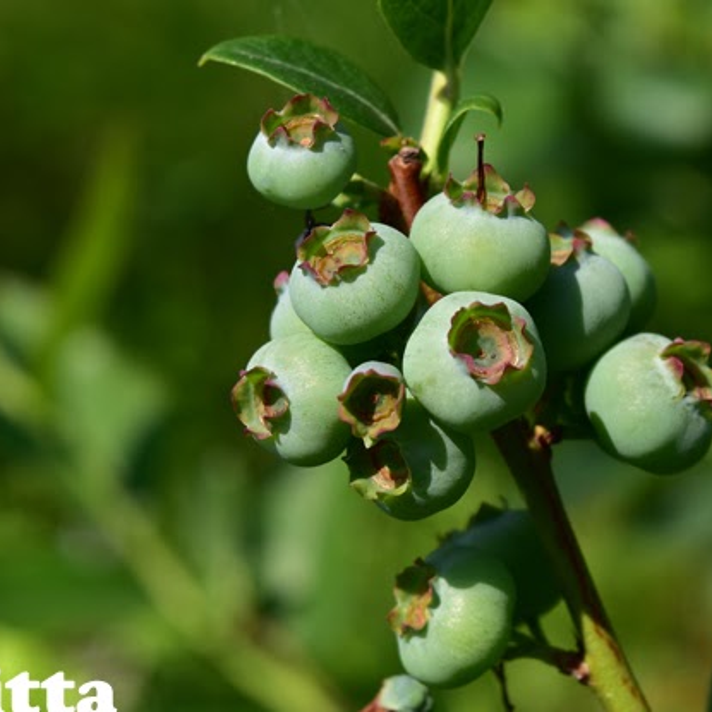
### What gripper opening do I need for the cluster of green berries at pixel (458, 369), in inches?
1.7 inches

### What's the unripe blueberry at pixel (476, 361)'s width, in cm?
1.1 centimeters

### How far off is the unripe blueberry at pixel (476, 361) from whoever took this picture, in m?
0.170 meters

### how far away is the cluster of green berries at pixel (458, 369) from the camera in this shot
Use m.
0.171 meters

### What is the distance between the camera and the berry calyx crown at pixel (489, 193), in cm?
18.0 centimeters

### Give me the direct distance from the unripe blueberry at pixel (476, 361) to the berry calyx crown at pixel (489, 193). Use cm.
1.6 centimeters

